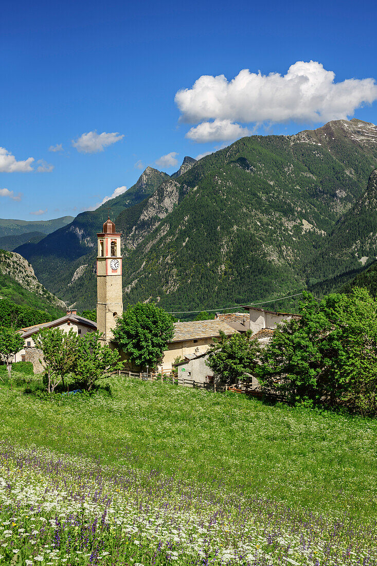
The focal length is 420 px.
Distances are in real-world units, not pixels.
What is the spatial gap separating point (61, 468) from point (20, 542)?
5.57 m

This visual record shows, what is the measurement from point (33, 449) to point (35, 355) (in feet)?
98.7

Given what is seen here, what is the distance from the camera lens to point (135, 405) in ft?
89.2

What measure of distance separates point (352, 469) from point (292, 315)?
3100cm

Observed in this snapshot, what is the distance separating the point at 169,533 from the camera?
741 centimetres

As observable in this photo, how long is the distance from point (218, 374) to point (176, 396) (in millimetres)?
8092

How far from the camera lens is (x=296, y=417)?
2509cm

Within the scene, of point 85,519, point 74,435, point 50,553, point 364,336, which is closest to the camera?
point 50,553

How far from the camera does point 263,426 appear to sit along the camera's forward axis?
23.0 m

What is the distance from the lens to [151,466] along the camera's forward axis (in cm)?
1452

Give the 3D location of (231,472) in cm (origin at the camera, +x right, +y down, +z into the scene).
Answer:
(153, 673, 1477)

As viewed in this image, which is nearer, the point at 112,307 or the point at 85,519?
the point at 85,519

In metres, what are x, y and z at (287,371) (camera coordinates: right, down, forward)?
(6.88, 6.18, 28.97)

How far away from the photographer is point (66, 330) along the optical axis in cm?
5166

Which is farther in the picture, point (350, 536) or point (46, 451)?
point (46, 451)

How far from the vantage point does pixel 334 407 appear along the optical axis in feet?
88.3

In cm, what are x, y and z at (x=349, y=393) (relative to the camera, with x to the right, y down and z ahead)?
(1001, 689, 2586)

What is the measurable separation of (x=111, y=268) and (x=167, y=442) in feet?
89.6

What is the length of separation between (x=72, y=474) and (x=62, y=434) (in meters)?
7.44

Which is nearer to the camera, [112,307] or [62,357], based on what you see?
[62,357]

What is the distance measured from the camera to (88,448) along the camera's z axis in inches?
634

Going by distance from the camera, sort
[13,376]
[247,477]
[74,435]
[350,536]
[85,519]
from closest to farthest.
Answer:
[85,519] → [350,536] → [247,477] → [74,435] → [13,376]

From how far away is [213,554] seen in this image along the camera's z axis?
6961 mm
